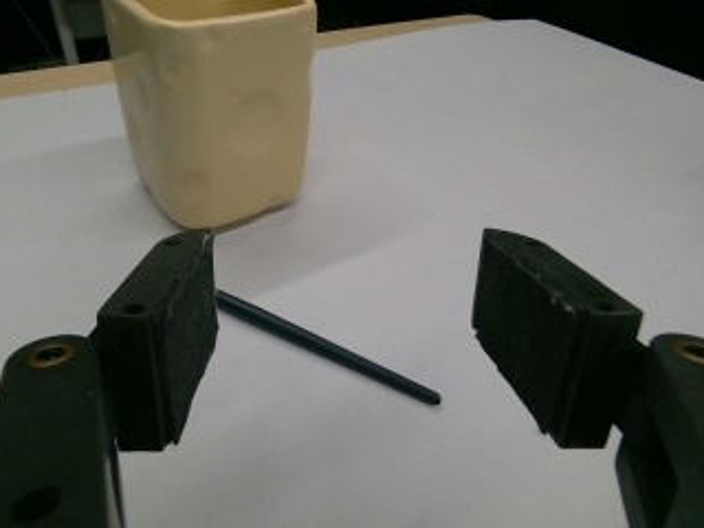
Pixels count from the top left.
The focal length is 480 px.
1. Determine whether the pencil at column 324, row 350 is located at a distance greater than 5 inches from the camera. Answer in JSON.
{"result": true}
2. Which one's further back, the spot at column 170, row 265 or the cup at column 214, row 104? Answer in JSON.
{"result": "cup at column 214, row 104"}
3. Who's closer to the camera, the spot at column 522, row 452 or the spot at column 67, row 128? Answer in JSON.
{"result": "spot at column 522, row 452"}
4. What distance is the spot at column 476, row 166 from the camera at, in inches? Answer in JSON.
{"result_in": 14}
